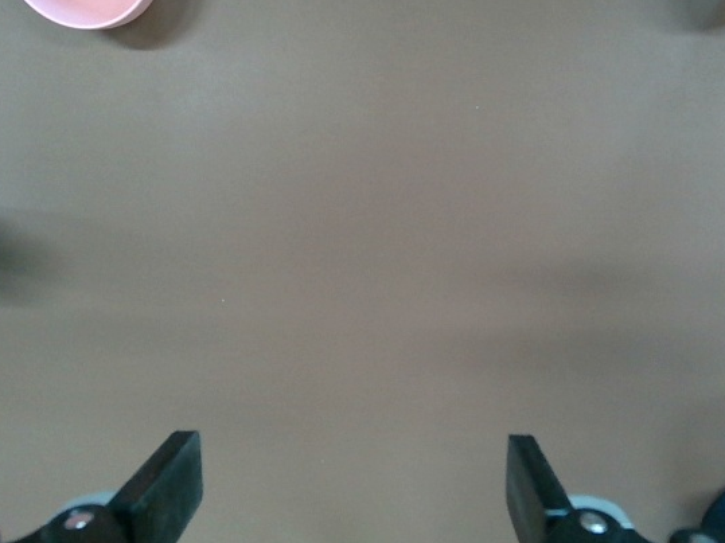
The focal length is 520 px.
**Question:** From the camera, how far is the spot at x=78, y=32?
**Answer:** Roughly 51.7 cm.

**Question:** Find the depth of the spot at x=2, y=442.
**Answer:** Roughly 63.7 cm.

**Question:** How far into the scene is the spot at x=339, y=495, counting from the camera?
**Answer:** Roughly 62.9 cm.

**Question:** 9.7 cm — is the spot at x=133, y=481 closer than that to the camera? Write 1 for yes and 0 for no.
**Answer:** 0

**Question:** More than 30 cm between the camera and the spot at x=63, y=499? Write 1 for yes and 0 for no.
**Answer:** 1

